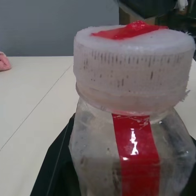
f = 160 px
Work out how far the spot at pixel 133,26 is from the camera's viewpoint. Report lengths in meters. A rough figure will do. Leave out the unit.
0.07
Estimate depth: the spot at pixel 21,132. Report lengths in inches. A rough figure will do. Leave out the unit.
12
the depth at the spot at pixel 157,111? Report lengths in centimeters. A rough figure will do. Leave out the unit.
6
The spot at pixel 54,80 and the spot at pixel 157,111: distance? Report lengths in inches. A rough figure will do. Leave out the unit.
17
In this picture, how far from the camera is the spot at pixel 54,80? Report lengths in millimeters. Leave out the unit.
461
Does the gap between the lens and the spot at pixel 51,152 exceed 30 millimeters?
Yes
